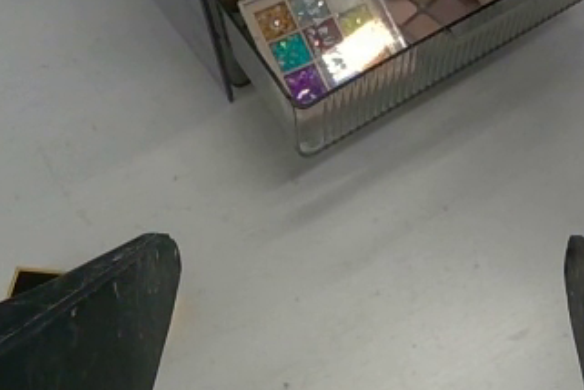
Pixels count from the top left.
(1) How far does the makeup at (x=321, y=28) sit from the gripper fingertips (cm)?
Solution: 24.5 centimetres
